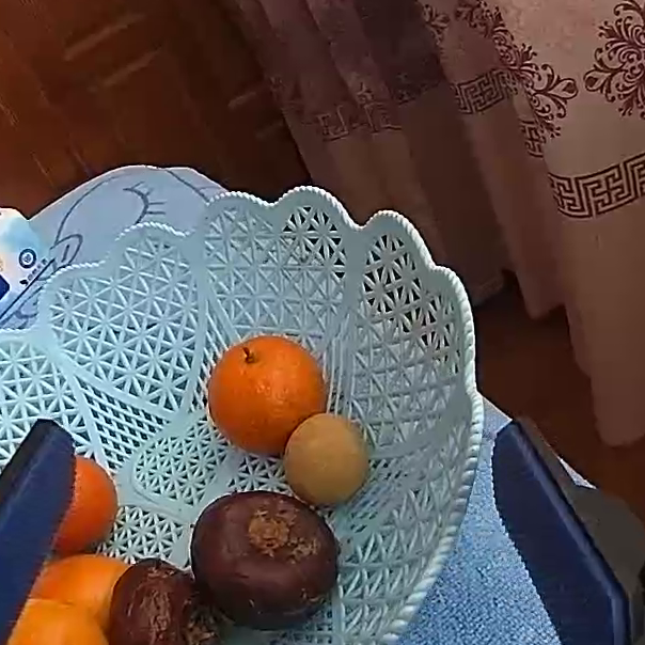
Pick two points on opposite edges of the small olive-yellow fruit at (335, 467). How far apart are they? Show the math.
True size: about 2.7 cm
Edge pixels: (290, 435), (362, 486)
Size in the image = sqrt((362 - 290)^2 + (486 - 435)^2) = 88 px
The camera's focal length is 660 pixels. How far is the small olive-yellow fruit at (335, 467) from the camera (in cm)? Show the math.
Depth = focal length * true size / size in the image = 660 * 2.7 / 88 = 20.3 cm
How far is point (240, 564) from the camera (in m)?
0.160
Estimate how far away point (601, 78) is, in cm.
52.8
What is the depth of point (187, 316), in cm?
26.9
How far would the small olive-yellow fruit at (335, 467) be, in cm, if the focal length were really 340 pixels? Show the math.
Depth = focal length * true size / size in the image = 340 * 2.7 / 88 = 10.4 cm
